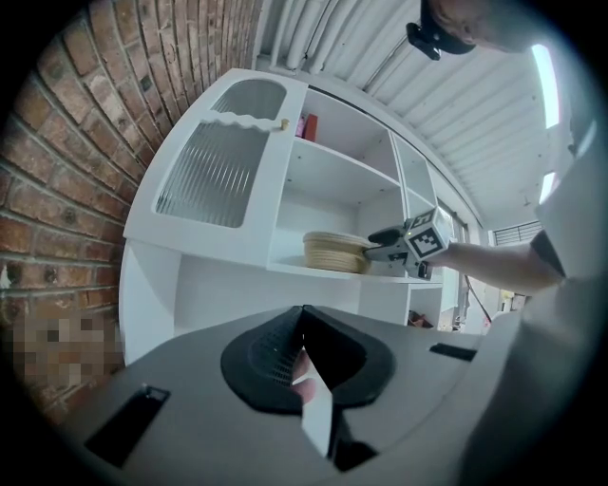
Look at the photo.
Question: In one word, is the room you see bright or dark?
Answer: Bright

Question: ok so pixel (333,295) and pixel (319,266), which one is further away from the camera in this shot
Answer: pixel (333,295)

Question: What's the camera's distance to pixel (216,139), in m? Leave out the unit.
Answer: 0.255

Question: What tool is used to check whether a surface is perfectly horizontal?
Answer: A spirit level

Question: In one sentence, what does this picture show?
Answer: It shows a person using a hand-held gripper at a woven basket on a white cabinet shelf, seen past another gripper's black jaws.

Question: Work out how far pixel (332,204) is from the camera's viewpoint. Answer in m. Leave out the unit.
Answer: 0.618

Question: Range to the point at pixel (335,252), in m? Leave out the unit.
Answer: 0.348

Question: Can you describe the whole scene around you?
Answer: A white cabinet with open shelves and a ribbed glass door stands beside a red brick wall, under a white ribbed ceiling. A person on the right is reaching towards a pale woven basket on a shelf with a gripper that has a black-and-white square marker on it. Black gripper jaws are in the foreground.

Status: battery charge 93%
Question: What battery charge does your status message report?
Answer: 93%

